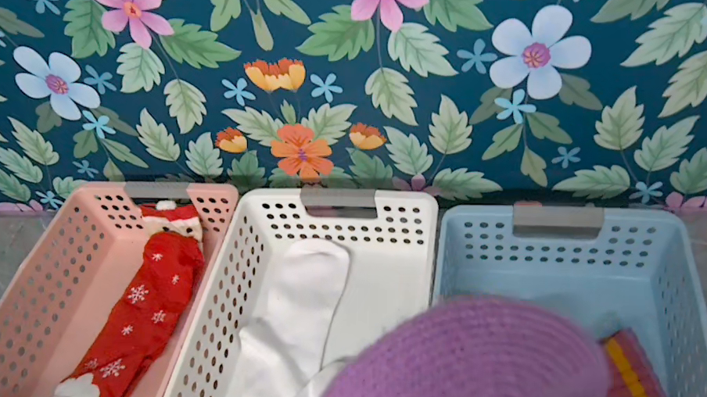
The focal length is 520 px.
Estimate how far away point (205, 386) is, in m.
0.486
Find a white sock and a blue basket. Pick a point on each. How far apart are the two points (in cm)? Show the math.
White sock: at (285, 334), depth ≈ 53.8 cm
Blue basket: at (597, 266), depth ≈ 50.6 cm
Offset in the image plane ≈ 31.3 cm
Depth offset = 53.8 - 50.6 = 3.2 cm
Distance = √(offset in the image plane² + depth offset²) = √(31.3² + 3.2²) = 31.5 cm
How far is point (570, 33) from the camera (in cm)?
44.5
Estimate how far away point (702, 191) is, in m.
0.552
